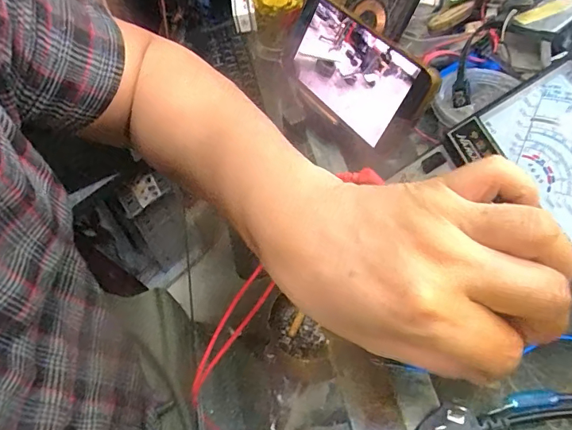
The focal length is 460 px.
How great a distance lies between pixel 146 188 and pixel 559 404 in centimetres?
90.1

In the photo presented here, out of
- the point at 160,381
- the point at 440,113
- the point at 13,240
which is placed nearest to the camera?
the point at 13,240

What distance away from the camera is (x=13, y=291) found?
280 mm

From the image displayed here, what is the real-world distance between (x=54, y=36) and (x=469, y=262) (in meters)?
0.28

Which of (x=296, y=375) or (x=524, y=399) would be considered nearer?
(x=524, y=399)

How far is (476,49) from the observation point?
40.1 centimetres

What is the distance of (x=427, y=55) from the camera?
1.337 ft

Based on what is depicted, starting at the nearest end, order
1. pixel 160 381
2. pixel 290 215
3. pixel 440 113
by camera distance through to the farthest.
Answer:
pixel 290 215, pixel 440 113, pixel 160 381

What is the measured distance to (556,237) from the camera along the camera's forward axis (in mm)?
186

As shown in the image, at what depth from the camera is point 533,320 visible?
197mm

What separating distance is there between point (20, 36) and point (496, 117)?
0.29 metres

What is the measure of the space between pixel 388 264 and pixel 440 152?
12.7cm

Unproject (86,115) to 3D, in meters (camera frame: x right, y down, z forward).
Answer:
(-0.142, -0.072, 0.334)

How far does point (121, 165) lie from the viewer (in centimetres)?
97.4

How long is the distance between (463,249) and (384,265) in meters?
0.04

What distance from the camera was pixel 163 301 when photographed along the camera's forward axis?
1.813ft

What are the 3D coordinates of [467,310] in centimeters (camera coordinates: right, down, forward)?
(7.8, 4.0, 19.5)

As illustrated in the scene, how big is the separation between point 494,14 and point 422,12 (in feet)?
0.24

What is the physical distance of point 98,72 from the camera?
0.33 meters

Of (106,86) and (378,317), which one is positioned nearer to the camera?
(378,317)

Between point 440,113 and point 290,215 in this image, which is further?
point 440,113

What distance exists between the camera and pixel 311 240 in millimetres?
228

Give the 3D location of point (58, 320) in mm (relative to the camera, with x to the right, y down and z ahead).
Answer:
(-162, 75, 341)
